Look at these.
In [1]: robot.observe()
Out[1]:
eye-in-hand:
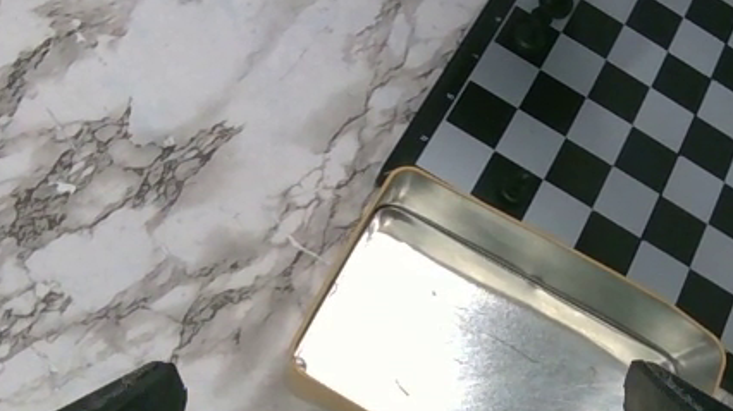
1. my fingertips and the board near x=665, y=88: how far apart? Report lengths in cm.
My estimate: 36.3 cm.
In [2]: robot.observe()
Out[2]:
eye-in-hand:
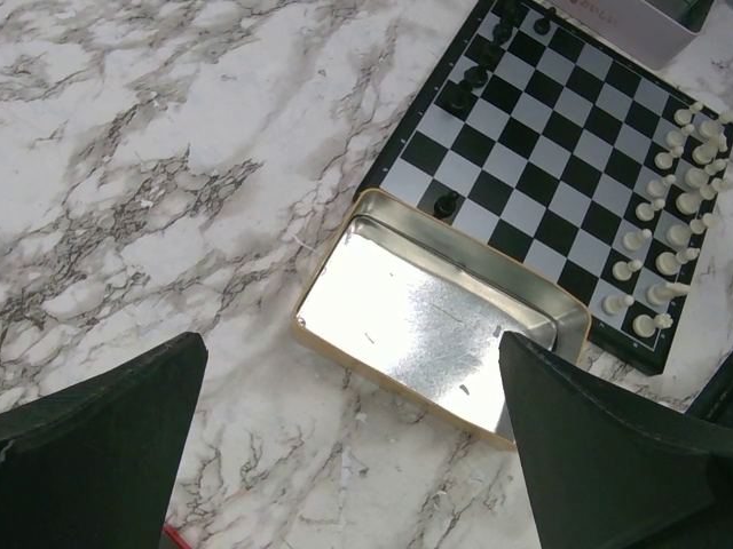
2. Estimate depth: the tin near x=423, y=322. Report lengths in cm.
About 38.0 cm.
